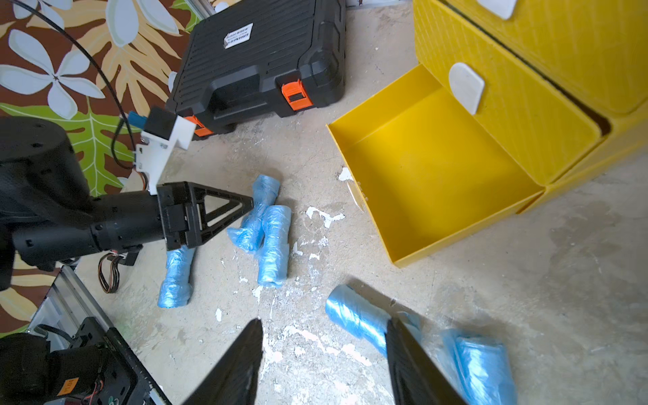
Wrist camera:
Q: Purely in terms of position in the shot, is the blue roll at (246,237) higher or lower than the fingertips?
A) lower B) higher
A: B
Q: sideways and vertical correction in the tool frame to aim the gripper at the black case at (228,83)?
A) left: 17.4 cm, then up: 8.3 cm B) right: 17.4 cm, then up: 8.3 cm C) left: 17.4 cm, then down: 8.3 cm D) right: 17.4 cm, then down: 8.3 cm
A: A
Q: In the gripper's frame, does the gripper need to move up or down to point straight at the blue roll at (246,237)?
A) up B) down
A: B
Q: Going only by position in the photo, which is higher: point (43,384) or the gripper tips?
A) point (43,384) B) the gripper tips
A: B
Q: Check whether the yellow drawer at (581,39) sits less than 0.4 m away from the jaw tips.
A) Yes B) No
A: A
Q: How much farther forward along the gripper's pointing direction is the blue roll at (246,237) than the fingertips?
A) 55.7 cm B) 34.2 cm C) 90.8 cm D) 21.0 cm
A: D
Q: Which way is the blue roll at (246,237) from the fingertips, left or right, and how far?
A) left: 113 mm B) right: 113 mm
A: A
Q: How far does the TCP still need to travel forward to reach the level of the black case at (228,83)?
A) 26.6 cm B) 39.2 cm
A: B
